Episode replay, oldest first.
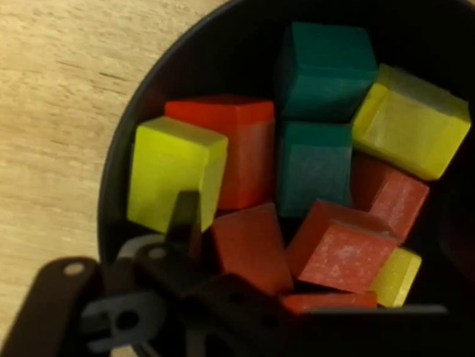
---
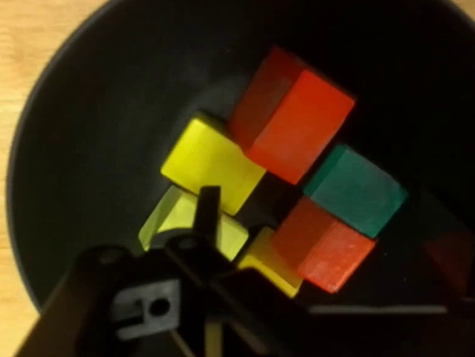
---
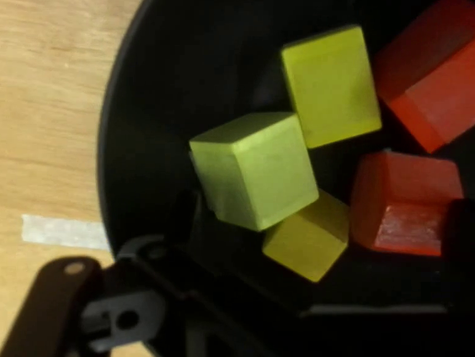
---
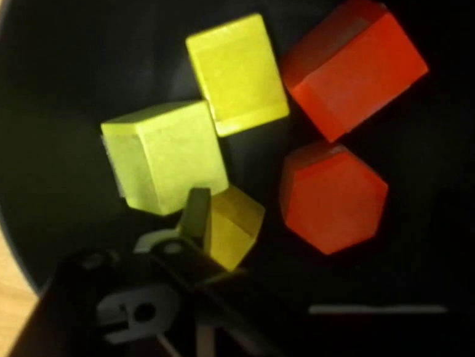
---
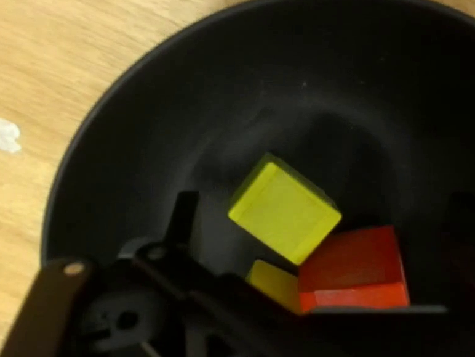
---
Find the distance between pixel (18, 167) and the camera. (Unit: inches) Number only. 7.8
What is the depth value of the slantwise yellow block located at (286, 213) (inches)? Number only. 6.8
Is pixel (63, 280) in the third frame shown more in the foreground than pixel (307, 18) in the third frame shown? Yes
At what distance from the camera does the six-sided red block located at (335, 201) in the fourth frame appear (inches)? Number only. 6.6
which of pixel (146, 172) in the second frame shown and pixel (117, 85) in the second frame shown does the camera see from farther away pixel (146, 172) in the second frame shown
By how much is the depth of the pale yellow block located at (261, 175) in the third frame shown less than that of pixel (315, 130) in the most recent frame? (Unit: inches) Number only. 1.4
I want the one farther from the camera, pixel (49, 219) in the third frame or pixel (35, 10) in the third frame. pixel (49, 219) in the third frame
